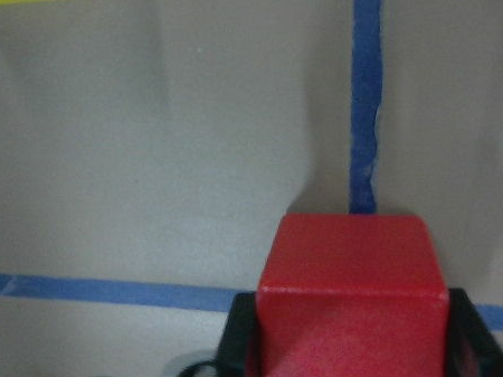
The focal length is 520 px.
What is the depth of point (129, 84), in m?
0.177
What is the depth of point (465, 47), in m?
0.160
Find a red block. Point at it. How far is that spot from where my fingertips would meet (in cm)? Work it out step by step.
Where the fingertips would meet: pixel (347, 318), depth ≈ 16.0 cm
Red block: pixel (353, 295), depth ≈ 13.0 cm
Ahead = object depth - fingertip depth = 13.0 - 16.0 = -3.0 cm
Right of the fingertips ≈ -0.1 cm
Down from the fingertips ≈ -1.6 cm
Distance = √(ahead² + right² + down²) = √((-3.0)² + (-0.1)² + (-1.6)²) = 3.4 cm
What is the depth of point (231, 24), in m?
0.167
